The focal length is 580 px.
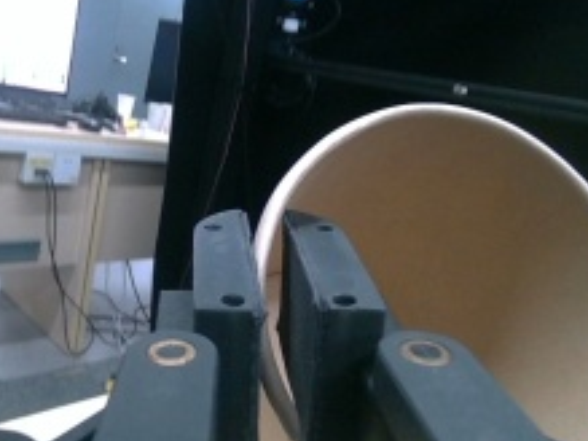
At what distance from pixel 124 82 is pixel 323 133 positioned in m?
3.841

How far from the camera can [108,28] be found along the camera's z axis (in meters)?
4.699

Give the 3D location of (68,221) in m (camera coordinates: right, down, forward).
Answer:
(-0.680, 0.003, 1.680)

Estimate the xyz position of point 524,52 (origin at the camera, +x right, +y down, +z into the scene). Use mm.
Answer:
(456, -337, 1254)

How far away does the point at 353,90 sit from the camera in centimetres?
153.6

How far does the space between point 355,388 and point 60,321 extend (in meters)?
1.922

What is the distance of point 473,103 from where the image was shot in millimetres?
1299

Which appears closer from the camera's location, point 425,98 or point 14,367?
point 425,98

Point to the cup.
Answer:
(465,310)

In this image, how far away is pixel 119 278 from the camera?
216.2cm

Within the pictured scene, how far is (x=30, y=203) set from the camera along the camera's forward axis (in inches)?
61.74

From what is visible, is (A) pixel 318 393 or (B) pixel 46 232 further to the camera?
(B) pixel 46 232

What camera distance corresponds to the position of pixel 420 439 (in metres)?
0.063

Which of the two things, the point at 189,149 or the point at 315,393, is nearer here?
the point at 315,393

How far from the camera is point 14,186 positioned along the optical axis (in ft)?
4.976

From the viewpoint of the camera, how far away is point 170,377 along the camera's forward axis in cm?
6.5

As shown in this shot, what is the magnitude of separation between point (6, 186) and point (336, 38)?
970 mm

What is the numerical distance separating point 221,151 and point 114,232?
0.486m
